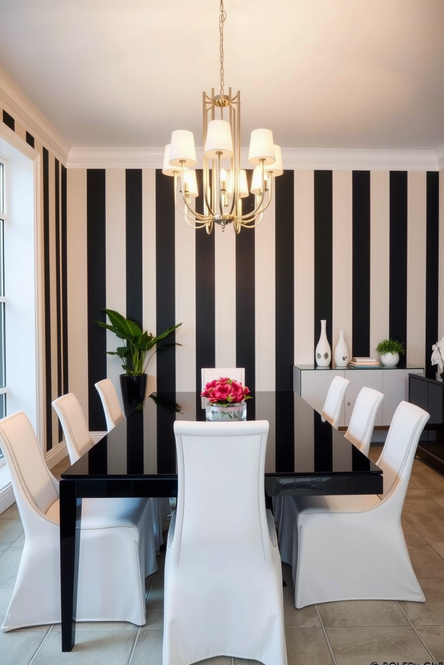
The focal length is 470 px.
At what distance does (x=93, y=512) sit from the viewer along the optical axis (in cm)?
204

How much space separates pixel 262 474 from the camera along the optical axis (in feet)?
5.18

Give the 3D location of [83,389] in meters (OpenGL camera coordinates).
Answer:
(-1.41, -0.58, -4.79)

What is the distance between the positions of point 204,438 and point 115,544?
30.1 inches

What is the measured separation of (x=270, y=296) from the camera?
4828 millimetres

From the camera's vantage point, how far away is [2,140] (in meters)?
3.30

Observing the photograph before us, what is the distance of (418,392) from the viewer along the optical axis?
433cm

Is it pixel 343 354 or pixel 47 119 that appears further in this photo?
pixel 343 354

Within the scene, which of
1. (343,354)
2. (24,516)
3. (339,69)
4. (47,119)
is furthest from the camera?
(343,354)

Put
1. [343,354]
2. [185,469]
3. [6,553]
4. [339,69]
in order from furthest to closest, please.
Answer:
1. [343,354]
2. [339,69]
3. [6,553]
4. [185,469]

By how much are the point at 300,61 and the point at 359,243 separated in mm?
2237

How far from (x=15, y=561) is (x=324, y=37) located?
3.41 m

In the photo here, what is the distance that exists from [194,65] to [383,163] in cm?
253

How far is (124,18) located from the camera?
102 inches

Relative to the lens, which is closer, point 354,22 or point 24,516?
point 24,516

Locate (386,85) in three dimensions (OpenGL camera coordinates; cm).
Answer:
(118, 177, -336)

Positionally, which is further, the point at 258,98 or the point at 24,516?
the point at 258,98

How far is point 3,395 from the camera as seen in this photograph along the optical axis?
12.1 feet

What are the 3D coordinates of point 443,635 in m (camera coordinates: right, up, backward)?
(0.88, -1.21, -1.86)

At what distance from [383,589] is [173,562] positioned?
1.02 meters

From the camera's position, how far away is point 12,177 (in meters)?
3.75

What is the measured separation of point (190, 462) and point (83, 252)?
145 inches

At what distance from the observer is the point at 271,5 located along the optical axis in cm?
248
